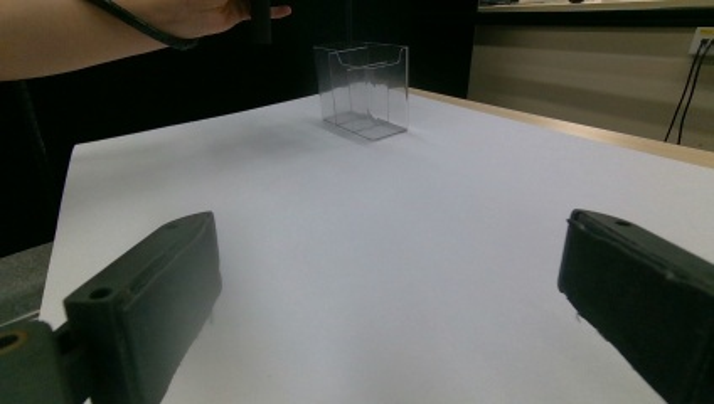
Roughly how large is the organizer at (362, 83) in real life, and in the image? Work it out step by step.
Actual span ≈ 12.5 cm
Opposite edges: (361, 42), (361, 137)
Span in the image = 137 − 42 = 95 px
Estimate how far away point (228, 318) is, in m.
0.214
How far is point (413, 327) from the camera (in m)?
0.196
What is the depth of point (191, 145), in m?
0.484
